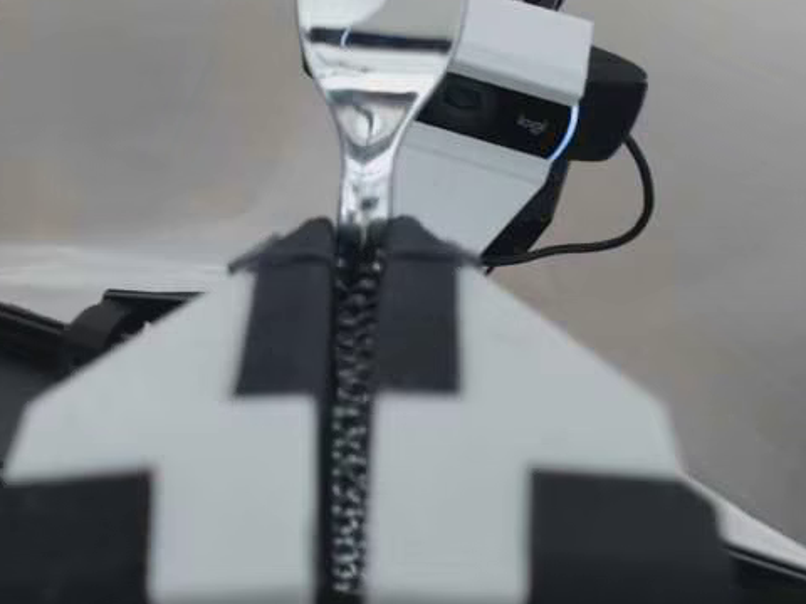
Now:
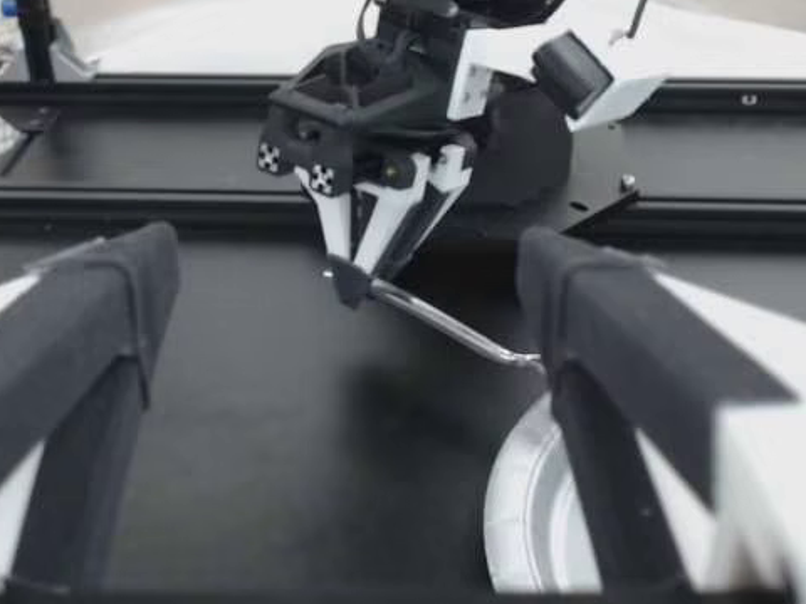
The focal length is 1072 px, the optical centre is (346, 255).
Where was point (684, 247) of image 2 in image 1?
out of view
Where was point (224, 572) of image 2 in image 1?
out of view
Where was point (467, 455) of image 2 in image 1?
out of view
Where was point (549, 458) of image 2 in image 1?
out of view
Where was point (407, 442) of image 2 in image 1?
out of view
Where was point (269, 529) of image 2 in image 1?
out of view
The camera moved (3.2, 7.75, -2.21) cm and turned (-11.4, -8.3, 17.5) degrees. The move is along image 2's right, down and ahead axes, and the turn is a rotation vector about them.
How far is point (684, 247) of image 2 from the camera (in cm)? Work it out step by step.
Same point in image 1: out of view, so can't triangulate
Depth ≈ 63.6 cm
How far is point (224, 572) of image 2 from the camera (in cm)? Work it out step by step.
Same point in image 1: out of view, so can't triangulate
Depth ≈ 43.3 cm
